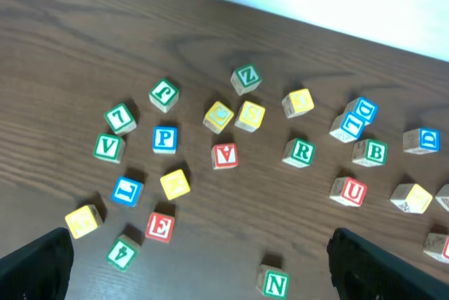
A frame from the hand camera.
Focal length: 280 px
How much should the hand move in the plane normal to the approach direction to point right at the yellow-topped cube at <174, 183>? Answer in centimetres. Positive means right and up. -3.0, -12.4
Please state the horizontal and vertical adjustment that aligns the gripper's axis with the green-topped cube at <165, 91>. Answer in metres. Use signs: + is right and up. -0.045, -0.026
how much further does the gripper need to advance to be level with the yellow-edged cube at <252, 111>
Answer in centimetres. 28.8
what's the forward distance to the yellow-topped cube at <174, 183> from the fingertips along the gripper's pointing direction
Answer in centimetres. 22.4
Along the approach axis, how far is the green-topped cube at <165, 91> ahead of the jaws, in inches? 11.6
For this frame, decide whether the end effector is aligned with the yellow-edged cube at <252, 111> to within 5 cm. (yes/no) no
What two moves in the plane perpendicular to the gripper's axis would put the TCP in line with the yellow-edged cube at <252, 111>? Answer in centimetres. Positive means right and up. 7.3, -5.1
